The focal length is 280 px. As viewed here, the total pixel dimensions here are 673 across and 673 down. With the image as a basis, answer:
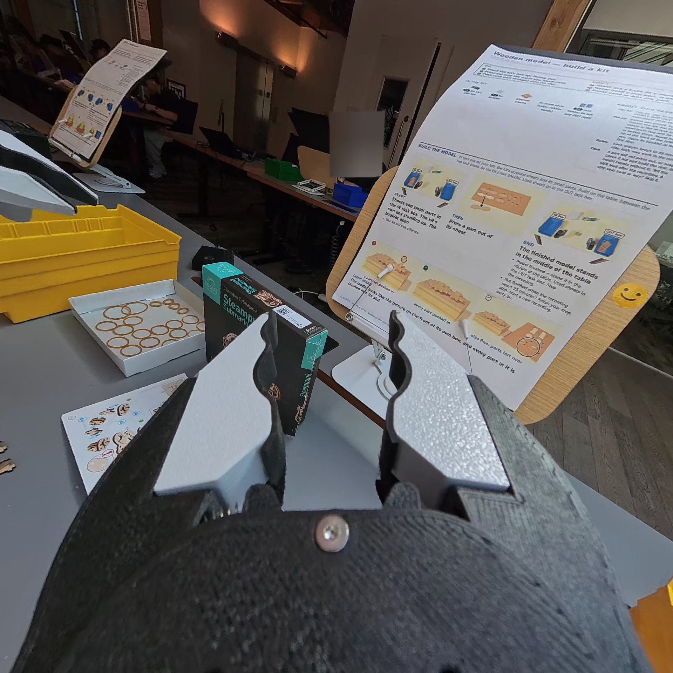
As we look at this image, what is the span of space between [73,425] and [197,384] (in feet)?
1.202

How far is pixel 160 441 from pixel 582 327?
38.2 centimetres

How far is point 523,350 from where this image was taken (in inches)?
12.76

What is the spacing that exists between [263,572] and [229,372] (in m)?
0.059

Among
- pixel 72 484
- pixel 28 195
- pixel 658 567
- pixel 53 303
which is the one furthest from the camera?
pixel 53 303

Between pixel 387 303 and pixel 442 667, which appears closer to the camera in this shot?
pixel 442 667

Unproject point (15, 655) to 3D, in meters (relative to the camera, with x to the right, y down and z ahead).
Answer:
(-0.226, 0.225, 0.199)

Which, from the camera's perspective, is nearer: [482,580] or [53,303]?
[482,580]

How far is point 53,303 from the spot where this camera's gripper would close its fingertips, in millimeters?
543

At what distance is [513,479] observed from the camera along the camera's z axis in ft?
0.205

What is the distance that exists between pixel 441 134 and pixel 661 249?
416.4 centimetres

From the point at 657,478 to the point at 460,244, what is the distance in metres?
2.347

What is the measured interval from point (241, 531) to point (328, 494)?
33.1 centimetres

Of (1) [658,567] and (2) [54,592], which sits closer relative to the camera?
(2) [54,592]

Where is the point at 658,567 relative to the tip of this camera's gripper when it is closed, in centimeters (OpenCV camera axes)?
(42.6, 31.8, 21.9)

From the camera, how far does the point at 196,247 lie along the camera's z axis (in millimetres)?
818

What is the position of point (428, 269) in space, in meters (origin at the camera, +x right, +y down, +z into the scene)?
(0.122, -0.089, 0.375)

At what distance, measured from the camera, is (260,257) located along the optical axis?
2.676 meters

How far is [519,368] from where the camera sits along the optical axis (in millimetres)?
325

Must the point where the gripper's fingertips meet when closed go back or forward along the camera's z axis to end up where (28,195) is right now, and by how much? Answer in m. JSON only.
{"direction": "forward", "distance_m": 0.019}

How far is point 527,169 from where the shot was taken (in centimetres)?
32.0

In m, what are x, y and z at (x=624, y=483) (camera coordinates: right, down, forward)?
(1.581, 0.806, 1.552)

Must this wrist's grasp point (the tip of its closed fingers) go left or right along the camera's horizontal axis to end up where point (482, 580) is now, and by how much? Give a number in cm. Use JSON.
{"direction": "right", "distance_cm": 2.5}

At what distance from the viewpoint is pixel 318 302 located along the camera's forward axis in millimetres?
2245

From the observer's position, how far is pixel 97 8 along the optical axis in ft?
14.470

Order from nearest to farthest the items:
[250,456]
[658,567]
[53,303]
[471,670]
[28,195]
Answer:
[471,670], [250,456], [28,195], [658,567], [53,303]

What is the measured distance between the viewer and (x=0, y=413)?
1.060ft
